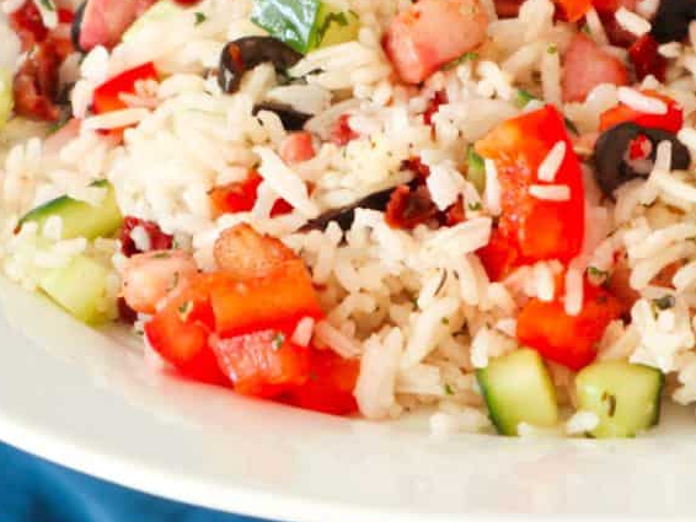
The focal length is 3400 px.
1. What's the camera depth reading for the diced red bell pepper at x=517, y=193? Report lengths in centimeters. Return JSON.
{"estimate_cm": 66.7}
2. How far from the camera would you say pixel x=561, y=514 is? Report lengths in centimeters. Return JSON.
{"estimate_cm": 57.7}
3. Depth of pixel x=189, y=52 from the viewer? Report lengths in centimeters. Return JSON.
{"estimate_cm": 71.4}
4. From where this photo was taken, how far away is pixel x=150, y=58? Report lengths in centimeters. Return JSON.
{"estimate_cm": 71.6}
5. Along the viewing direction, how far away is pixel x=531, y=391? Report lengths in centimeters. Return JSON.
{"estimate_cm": 63.6}
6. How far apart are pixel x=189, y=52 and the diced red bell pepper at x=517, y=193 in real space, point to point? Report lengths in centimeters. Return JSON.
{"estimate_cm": 8.4}
